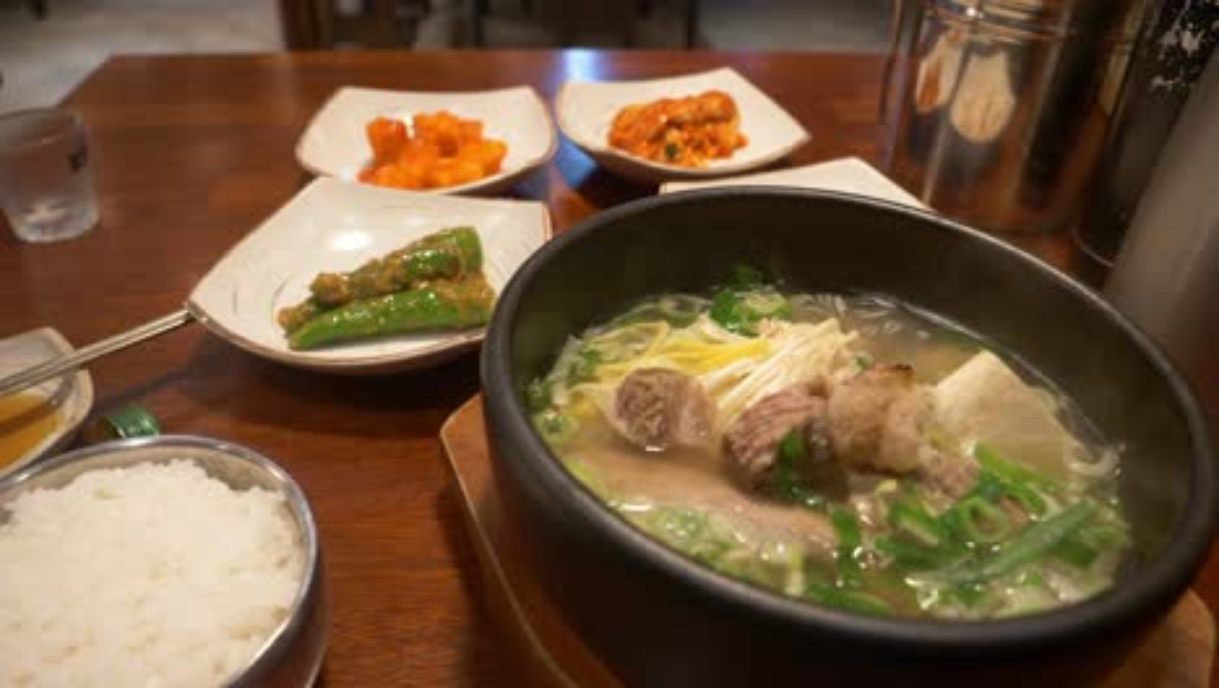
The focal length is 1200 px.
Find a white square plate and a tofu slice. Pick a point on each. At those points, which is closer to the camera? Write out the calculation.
White square plate: pixel (345, 248), depth ~ 44.4 cm
Tofu slice: pixel (1001, 415), depth ~ 32.5 cm
Compare the depths: 32.5 < 44.4
Answer: tofu slice
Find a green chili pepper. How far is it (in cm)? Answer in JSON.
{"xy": [402, 314], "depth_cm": 38.8}
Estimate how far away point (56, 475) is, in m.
0.304
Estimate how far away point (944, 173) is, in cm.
47.5
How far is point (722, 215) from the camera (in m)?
0.341
